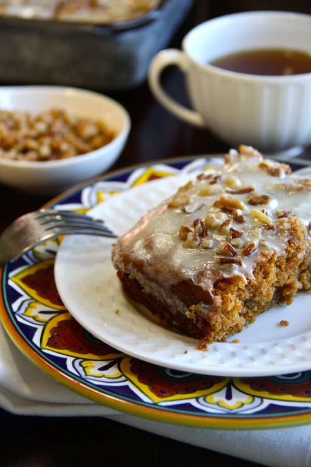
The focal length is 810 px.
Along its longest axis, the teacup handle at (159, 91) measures 5.1 cm.
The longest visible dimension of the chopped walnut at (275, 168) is 1.7 cm.
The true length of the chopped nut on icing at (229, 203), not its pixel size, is 1.4 cm.
